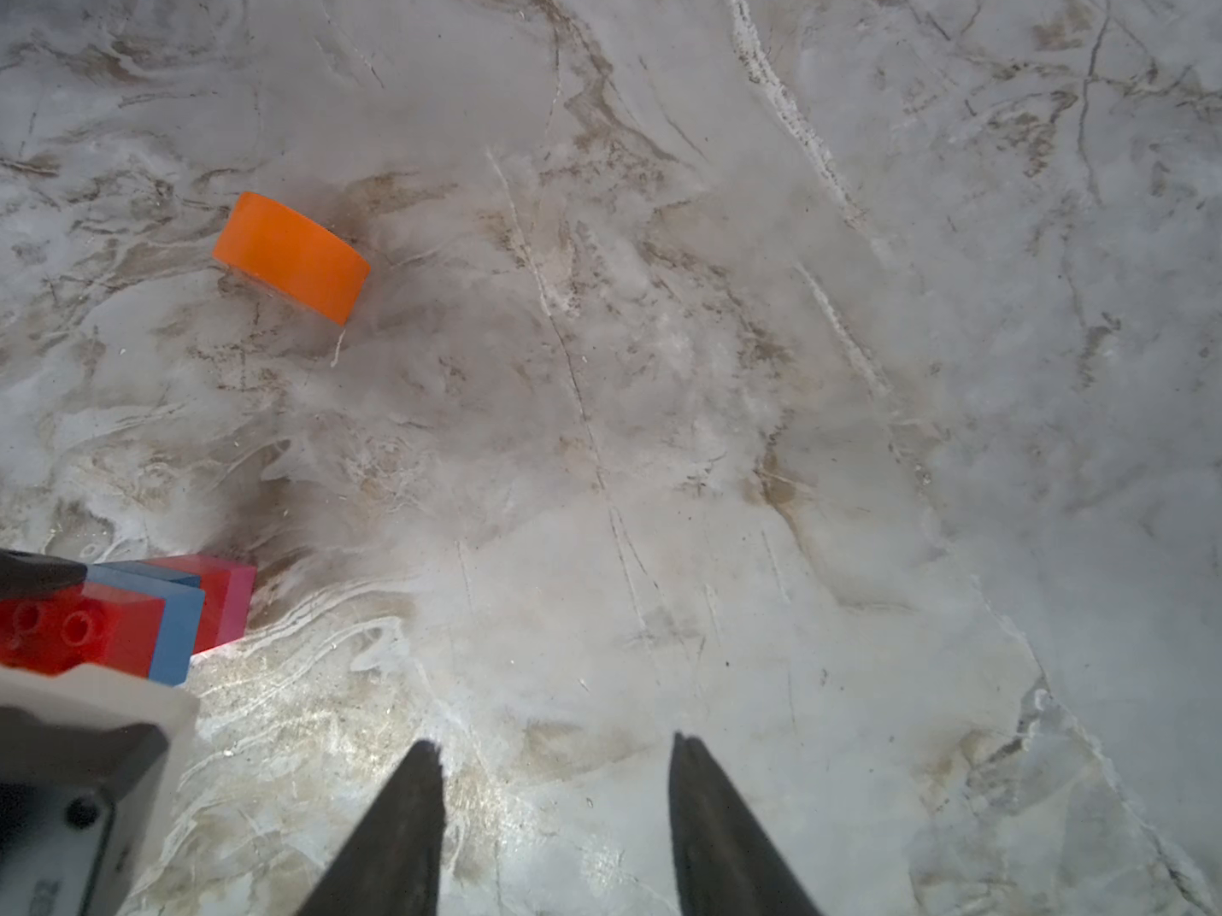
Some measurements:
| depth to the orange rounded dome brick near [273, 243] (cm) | 24.9 |
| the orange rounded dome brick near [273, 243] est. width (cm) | 3.2 |
